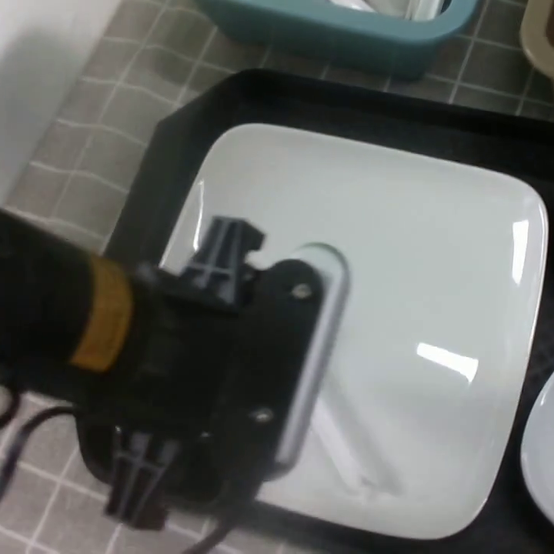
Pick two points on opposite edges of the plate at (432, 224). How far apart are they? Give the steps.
Real size ≈ 24.0 cm
Edges: (300, 513), (380, 147)
Size in the image = √((380 - 300)² + (513 - 147)²) = 375 px
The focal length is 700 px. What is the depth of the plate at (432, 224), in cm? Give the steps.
Distance from the camera = focal length × real size / size in the image = 700 × 24.0 / 375 = 44.8 cm
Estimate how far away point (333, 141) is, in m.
0.476
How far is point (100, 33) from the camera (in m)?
0.542
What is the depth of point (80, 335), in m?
0.198
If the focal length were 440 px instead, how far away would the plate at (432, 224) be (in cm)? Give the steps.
Distance from the camera = focal length × real size / size in the image = 440 × 24.0 / 375 = 28.2 cm
